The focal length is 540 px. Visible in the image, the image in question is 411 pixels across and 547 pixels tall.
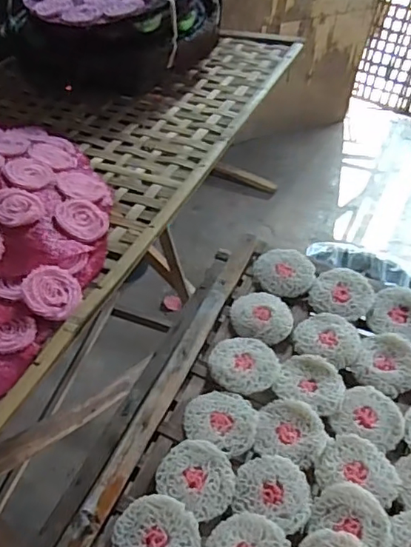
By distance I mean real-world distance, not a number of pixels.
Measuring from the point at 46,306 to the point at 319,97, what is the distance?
201.6 cm

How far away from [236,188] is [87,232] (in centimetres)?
136.2

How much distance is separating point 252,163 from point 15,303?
172.6 centimetres

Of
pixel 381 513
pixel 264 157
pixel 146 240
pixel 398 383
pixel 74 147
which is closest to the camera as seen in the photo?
pixel 381 513

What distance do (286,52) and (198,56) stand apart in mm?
191

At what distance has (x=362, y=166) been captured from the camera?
7.717 ft

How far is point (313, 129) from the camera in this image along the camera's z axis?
2.48 m

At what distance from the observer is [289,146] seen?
238.8 cm

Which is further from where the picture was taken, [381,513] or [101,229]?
[101,229]

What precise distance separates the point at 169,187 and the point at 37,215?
225 mm

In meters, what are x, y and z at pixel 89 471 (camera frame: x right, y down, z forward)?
(-0.123, 0.209, 0.555)

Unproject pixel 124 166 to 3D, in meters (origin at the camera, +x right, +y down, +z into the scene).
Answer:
(-0.136, -0.178, 0.910)

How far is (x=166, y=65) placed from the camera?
1.06 m

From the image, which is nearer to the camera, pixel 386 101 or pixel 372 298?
pixel 372 298

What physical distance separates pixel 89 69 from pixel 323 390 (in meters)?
0.75

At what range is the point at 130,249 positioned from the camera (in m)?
0.76

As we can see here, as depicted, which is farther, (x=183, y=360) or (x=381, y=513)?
(x=183, y=360)

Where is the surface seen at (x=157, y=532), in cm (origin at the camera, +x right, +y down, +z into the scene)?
(-4.4, 23.9, 48.6)

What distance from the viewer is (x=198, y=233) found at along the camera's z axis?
2.09 meters

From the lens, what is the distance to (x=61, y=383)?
139.1 centimetres

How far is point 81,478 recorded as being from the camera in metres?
0.55

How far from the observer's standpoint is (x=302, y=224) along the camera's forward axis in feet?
6.91

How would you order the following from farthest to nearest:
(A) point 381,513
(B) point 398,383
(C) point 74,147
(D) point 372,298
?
1. (C) point 74,147
2. (D) point 372,298
3. (B) point 398,383
4. (A) point 381,513
